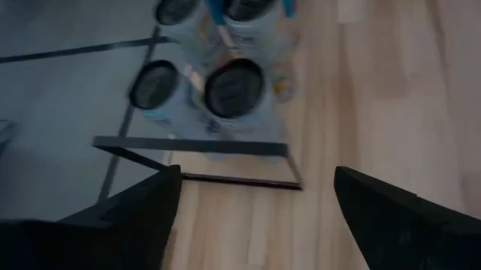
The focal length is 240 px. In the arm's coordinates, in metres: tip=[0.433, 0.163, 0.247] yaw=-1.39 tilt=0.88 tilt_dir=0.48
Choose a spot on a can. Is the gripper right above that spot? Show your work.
Can: at (183, 15)
Spot straight below the gripper: (313, 234)
Error right in the image ≈ -0.086 m
Error up in the image ≈ 0.195 m
Image right, in the arm's axes = (cos(yaw), sin(yaw)) = (cos(-1.39), sin(-1.39)) = (0.180, -0.984)
Image up, in the arm's axes = (-sin(yaw), cos(yaw)) = (0.984, 0.180)
Move = error right × image right + error up × image up = -0.086 × (0.180, -0.984) + 0.195 × (0.984, 0.180) = (0.176, 0.120) m
Target = tip + move = (0.433, 0.163) + (0.176, 0.120) = (0.609, 0.283) m
Length of the move = √(0.176² + 0.120²) = 0.213 m
Lined up (within 0.02 m)? 0.213 ≥ 0.02, so no
